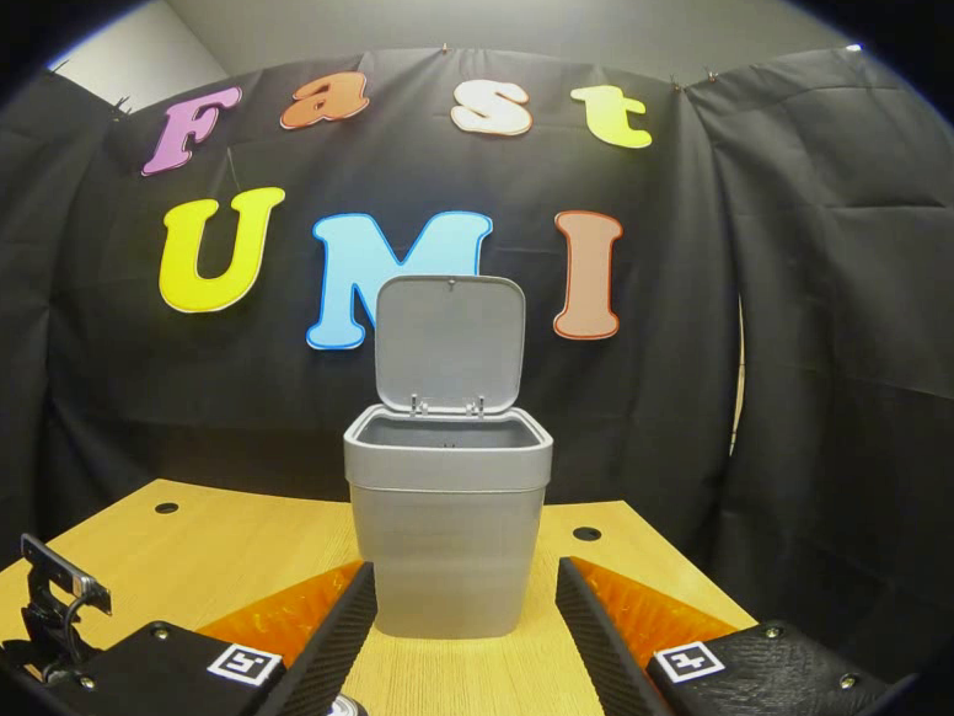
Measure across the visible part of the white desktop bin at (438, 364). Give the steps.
Real size ~ 19.0 cm
Opposite edges: (344, 457), (550, 457)
Apparent size = 550 - 344 = 206 px
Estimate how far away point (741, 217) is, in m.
0.618
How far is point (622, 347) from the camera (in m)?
0.793
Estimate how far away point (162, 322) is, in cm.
65.8
